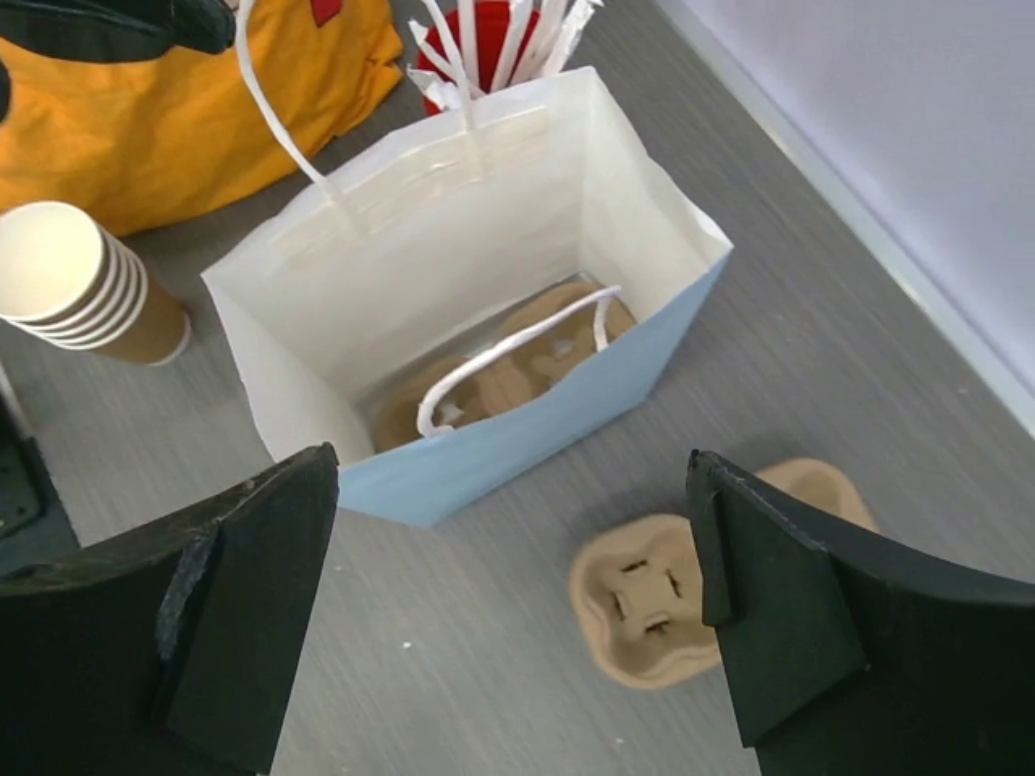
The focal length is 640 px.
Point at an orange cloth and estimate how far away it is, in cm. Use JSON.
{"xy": [159, 141], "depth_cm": 50.3}
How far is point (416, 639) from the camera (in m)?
0.487
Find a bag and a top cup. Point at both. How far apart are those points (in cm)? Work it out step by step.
Bag: at (482, 202), depth: about 36.6 cm
Top cup: at (52, 243), depth: about 42.4 cm
Offset in the image plane: about 29.5 cm
Depth offset = 42.4 - 36.6 = 5.8 cm
Distance = sqrt(offset in the image plane^2 + depth offset^2) = sqrt(29.5^2 + 5.8^2) = 30.1 cm
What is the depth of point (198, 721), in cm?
8.7
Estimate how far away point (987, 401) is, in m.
0.521
